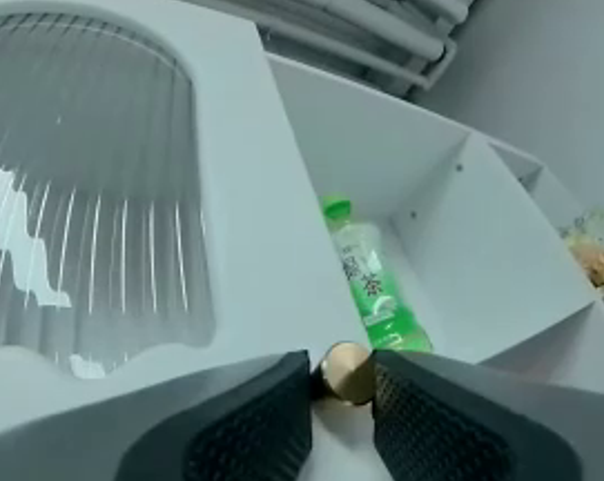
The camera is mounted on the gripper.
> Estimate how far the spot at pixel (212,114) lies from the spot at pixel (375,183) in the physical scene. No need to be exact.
40 cm
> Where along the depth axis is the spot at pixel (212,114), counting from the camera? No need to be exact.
17 cm
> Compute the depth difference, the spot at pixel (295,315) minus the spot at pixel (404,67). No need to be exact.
-97 cm
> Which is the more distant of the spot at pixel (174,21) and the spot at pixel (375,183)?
the spot at pixel (375,183)
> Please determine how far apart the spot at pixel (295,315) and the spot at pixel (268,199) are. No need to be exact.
5 cm
